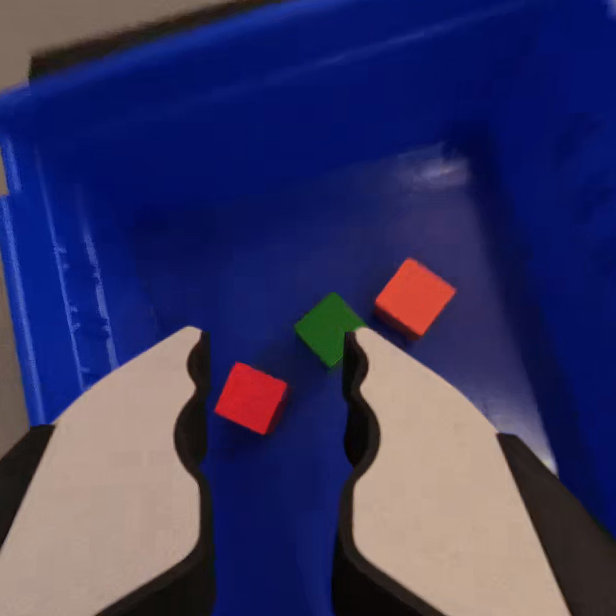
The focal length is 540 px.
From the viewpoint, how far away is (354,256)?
271 mm

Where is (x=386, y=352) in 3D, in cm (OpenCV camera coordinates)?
(1.6, 1.1, 11.7)

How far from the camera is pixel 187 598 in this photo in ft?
0.220

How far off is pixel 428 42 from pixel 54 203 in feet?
0.499

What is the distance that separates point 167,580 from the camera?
0.063m

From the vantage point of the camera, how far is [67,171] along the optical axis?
223 mm

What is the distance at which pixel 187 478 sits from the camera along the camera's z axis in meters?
0.080

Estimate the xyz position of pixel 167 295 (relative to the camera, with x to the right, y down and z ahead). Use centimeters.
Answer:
(-7.3, -0.4, 27.3)

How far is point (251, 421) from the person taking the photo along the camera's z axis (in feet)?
0.751

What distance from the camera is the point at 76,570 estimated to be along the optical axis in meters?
0.064

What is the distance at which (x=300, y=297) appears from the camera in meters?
0.268

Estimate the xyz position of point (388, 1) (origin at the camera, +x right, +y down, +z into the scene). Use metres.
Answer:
(0.024, -0.097, 0.189)

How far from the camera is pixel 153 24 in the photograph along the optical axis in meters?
0.308
